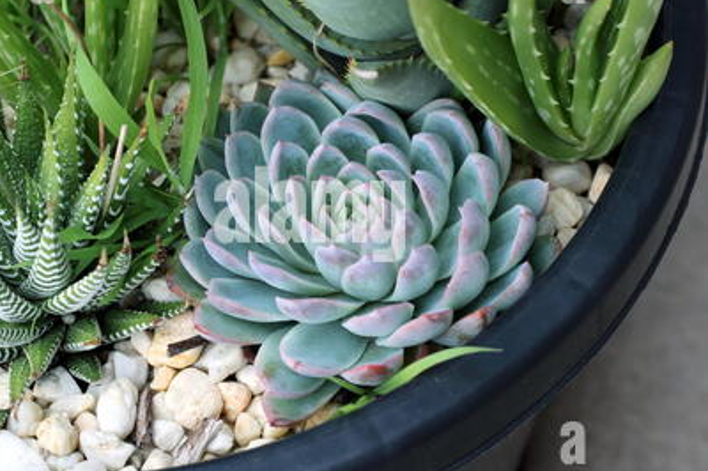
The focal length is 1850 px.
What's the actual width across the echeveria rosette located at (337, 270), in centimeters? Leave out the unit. 12.9
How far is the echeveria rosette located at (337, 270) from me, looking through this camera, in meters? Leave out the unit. 0.611
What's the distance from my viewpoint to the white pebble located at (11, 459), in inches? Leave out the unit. 25.1
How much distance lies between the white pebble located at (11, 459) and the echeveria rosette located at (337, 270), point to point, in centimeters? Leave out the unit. 13.2
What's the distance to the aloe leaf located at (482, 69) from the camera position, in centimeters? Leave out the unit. 60.3
